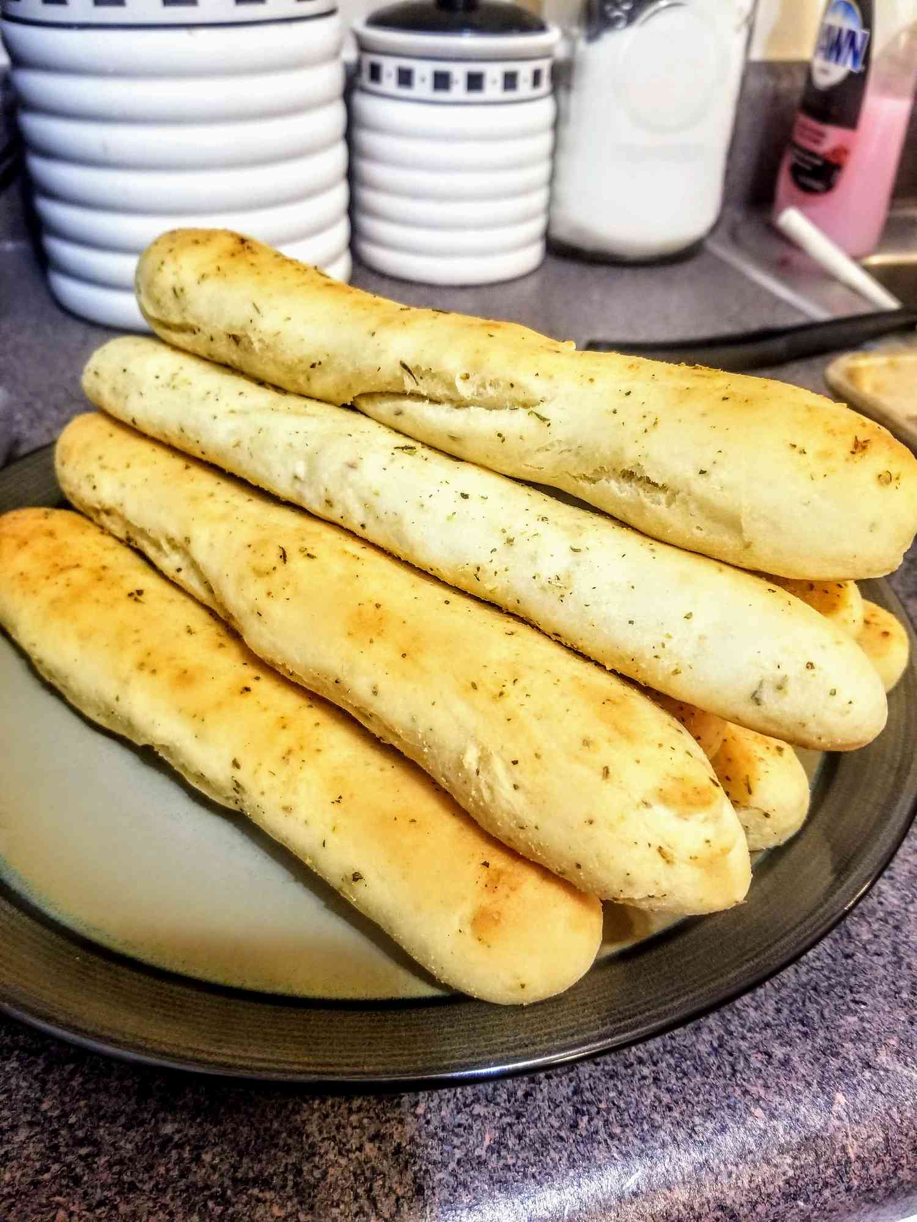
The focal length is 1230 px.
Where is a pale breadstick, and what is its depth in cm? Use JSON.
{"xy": [517, 546], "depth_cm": 29.0}
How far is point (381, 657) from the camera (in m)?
0.289
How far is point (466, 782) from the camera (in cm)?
27.7
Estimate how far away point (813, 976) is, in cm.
29.0
